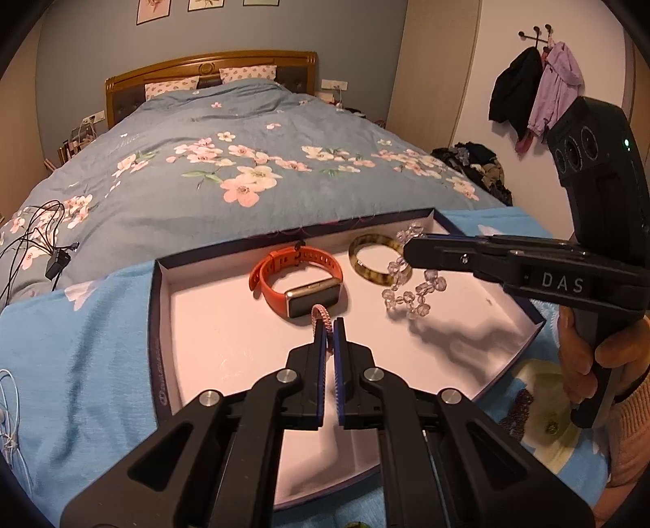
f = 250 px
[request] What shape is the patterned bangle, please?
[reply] The bangle is round, like a ring.
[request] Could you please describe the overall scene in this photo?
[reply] The photo shows a bedroom with a large bed covered in a floral bedspread, and clothes hanging on a wall in the background. In the foreground, black gripper jaws reach over a shallow tray holding a few wearable items. A person's hand holds another black handheld device at the right.
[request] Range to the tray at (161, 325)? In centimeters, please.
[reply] 14.4
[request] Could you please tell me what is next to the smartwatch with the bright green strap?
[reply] The smartwatch's strap is actually orange, not green, and there is a patterned bangle next to it.
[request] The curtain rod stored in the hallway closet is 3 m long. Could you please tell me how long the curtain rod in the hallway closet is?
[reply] The curtain rod is 3 m long.
